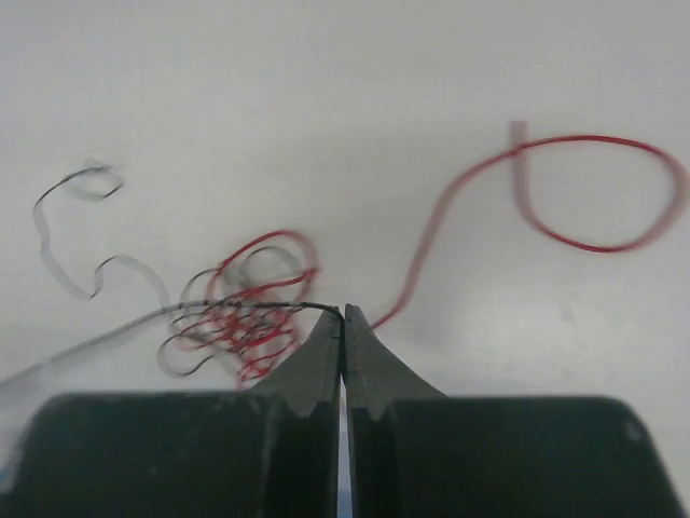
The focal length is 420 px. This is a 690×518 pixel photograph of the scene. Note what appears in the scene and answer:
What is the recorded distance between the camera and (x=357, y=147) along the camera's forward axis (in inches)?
11.89

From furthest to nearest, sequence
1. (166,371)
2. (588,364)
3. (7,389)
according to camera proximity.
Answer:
(7,389), (166,371), (588,364)

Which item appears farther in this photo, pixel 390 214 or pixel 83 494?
pixel 390 214

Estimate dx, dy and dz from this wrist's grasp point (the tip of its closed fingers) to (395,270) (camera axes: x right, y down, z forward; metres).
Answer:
(0.036, -0.014, 0.147)

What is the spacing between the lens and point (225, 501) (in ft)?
0.10

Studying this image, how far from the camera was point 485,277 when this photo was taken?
0.28m

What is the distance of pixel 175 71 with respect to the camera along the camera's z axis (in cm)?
33.5

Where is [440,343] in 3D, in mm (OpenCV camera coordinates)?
(65, 55, 291)

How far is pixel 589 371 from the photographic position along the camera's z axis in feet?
0.89

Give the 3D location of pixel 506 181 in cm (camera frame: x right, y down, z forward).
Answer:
(10.7, -5.5, 28.0)

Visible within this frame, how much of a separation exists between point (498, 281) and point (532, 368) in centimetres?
6.2

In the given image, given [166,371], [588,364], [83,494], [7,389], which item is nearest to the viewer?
[83,494]

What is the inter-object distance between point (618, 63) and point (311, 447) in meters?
0.32

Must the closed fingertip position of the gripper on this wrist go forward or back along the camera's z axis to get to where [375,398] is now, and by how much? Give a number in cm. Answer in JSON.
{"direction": "back", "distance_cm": 7.7}

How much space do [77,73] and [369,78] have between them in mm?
255

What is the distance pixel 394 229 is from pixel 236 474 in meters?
0.27

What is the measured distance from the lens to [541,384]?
27.6 cm

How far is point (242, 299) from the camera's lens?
0.32 metres

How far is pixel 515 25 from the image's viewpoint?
27.7cm

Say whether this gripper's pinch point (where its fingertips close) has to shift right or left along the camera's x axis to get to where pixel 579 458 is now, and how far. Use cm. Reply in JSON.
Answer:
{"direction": "right", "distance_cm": 1.8}

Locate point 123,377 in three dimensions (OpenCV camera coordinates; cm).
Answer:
(-18.7, 9.4, 34.9)

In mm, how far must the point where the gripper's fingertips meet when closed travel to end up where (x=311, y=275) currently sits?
164

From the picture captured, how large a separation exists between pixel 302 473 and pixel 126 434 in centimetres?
2.8

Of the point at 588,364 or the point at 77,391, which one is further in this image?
the point at 77,391

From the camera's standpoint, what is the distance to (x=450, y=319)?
0.29 metres

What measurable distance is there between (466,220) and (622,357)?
0.431ft

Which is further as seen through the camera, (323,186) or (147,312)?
(147,312)
